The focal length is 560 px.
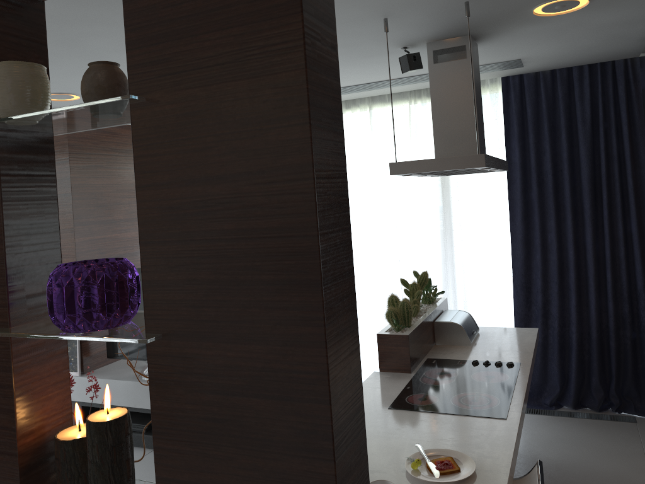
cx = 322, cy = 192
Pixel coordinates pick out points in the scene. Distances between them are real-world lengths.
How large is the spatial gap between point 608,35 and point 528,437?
2.65 metres

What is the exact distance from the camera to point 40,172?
0.95 meters

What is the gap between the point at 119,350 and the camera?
14.1 feet

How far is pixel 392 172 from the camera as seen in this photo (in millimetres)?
2654

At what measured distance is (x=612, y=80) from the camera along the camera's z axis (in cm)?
403

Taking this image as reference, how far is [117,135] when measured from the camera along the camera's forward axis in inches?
187

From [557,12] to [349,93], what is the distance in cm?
198

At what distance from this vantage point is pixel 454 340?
339 cm

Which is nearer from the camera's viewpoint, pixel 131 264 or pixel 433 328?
pixel 131 264

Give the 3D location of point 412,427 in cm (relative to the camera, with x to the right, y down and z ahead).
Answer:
(36, 95, 226)

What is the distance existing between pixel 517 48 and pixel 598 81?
1.06 meters

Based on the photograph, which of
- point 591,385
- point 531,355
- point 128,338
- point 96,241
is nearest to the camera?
point 128,338

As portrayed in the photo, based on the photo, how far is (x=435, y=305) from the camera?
11.9 ft

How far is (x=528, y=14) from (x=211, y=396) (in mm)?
2626

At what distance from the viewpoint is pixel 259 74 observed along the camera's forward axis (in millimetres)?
690

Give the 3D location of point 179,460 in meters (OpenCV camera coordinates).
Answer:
(-0.19, 0.36, 0.75)

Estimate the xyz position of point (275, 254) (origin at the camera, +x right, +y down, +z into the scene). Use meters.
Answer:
(-0.06, 0.08, 0.69)

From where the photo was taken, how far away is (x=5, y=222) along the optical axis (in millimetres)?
888

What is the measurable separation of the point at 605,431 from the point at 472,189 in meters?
1.92

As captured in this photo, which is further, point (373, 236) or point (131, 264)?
point (373, 236)

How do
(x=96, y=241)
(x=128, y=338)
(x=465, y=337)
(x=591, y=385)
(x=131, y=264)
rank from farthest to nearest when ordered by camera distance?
(x=96, y=241) > (x=591, y=385) > (x=465, y=337) > (x=131, y=264) > (x=128, y=338)

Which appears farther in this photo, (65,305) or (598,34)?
(598,34)

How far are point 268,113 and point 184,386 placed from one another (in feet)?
1.25
